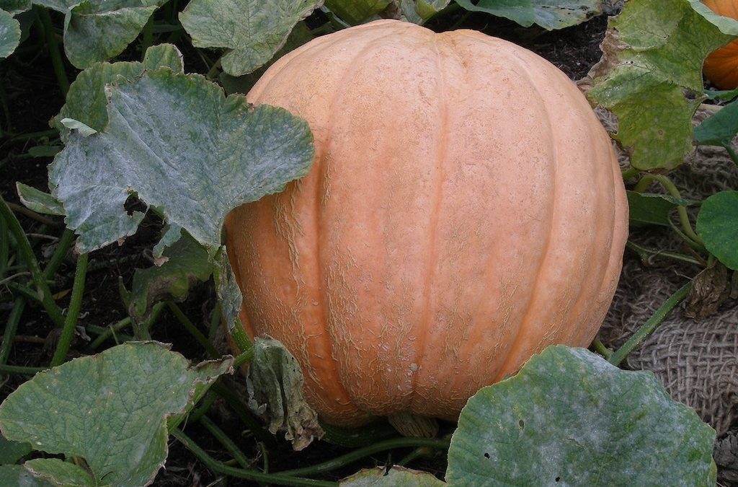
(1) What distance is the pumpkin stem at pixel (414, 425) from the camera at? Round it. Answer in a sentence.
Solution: Seen from the camera, the pumpkin stem at pixel (414, 425) lies at a depth of 1.4 m.
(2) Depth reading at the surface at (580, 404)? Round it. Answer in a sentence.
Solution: From the lens, the surface at (580, 404) is about 1.1 m away.
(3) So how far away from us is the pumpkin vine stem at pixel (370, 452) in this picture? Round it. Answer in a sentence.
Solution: Measured from the camera, the pumpkin vine stem at pixel (370, 452) is 1.4 m away.
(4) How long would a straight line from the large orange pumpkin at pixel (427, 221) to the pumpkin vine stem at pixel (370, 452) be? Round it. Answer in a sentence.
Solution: The distance of the large orange pumpkin at pixel (427, 221) from the pumpkin vine stem at pixel (370, 452) is about 0.3 m.
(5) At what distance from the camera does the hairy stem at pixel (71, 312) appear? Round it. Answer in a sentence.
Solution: The camera is separated from the hairy stem at pixel (71, 312) by 1.4 m.
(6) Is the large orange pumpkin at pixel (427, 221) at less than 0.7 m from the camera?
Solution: Nope
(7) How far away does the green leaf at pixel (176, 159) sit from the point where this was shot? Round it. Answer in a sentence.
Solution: The camera sees the green leaf at pixel (176, 159) at a depth of 1.2 m.
